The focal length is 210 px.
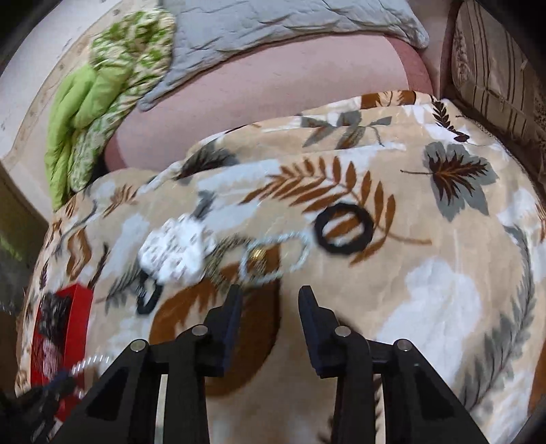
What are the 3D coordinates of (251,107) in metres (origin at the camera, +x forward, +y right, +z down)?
(0.321, -0.032, -0.230)

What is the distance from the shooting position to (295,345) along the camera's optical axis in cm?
14.5

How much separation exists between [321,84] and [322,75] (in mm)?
19

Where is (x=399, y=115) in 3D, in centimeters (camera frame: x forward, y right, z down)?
(26.7, 22.6, -21.0)

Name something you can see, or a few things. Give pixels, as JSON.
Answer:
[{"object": "overlapping gold bracelet", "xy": [225, 253]}, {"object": "small pearl ring", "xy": [273, 254]}]

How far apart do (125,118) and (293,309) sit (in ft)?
1.619

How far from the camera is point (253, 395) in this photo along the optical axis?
12.8 centimetres

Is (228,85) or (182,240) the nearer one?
(182,240)

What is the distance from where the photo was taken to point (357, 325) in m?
0.136

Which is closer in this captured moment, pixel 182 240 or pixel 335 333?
pixel 335 333

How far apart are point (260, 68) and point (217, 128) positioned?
5.53 inches

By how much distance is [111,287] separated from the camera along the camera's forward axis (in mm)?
239

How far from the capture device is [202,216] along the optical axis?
0.256 m

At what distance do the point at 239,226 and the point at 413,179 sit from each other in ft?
0.680

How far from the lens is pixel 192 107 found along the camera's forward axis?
31.9cm

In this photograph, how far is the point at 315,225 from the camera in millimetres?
199

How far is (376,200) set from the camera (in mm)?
193

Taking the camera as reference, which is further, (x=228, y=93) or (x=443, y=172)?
(x=228, y=93)
